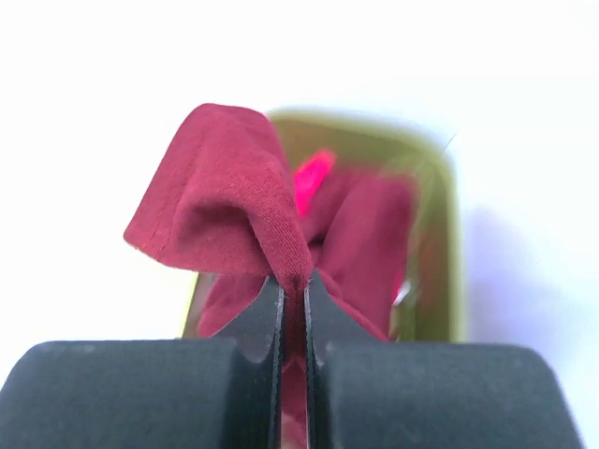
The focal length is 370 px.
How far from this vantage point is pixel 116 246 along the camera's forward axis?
0.550 metres

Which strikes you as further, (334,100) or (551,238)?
(334,100)

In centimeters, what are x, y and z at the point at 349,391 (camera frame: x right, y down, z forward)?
(0.5, 1.5, 3.4)

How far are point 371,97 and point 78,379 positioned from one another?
0.487 meters

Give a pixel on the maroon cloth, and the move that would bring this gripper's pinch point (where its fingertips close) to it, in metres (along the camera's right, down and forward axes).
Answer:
(225, 206), offset (-0.025, -0.027, -0.018)

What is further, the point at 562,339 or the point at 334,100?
the point at 334,100

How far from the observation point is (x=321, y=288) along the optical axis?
0.118m

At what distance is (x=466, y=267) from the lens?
407mm

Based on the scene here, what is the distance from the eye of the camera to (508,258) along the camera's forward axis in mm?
400

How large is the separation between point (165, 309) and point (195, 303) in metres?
0.174

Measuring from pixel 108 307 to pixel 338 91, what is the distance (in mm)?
430

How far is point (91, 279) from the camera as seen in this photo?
1.726 feet

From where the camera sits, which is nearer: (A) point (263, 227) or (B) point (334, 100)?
(A) point (263, 227)

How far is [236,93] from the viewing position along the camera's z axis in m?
0.485

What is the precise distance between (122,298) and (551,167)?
0.569m

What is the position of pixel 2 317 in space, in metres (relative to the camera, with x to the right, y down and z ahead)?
(-0.403, 0.120, 0.492)

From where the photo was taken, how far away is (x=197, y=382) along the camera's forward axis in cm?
3.2

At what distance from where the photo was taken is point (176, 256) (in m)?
0.140
